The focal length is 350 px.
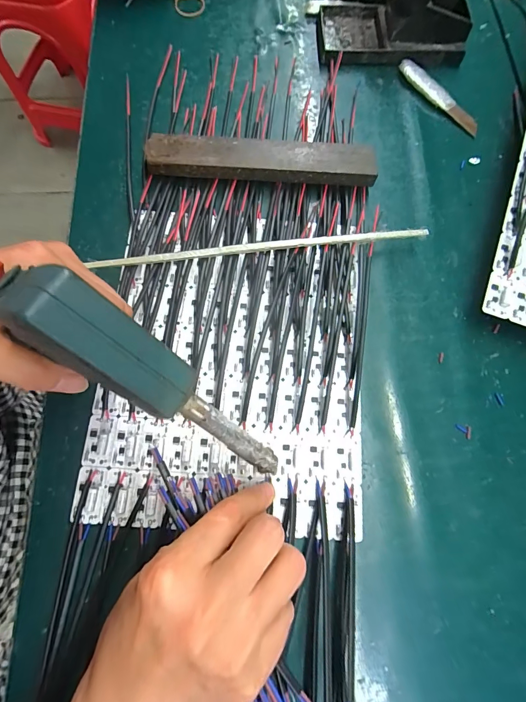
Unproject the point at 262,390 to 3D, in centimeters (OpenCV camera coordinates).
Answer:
(-0.1, 2.7, 26.8)

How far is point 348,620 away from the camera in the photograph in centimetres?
23.3

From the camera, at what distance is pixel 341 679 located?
21.9 cm

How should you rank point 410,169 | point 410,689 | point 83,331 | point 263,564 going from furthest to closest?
point 410,169 > point 410,689 > point 263,564 > point 83,331

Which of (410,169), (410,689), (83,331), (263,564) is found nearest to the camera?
(83,331)

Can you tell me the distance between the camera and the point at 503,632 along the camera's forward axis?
24.6 centimetres

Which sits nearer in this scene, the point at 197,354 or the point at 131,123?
the point at 197,354

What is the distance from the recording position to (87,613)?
240mm

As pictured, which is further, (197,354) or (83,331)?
(197,354)

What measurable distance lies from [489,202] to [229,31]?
1.059 ft

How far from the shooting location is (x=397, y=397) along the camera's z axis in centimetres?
27.5

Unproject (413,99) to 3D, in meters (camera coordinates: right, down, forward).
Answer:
(0.153, -0.257, 0.328)

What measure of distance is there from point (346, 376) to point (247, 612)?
159 millimetres

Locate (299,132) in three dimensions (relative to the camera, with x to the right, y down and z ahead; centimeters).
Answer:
(3.5, -21.6, 31.8)

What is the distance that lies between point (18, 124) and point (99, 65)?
1073mm

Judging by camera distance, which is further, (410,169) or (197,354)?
(410,169)

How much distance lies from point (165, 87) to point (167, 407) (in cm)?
33.1

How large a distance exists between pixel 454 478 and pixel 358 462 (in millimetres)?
71

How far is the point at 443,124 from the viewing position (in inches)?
12.76

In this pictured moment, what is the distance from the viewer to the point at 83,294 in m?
0.14

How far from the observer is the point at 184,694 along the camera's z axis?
0.577ft

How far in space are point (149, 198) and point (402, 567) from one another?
34.4 centimetres

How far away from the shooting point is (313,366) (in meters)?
0.27
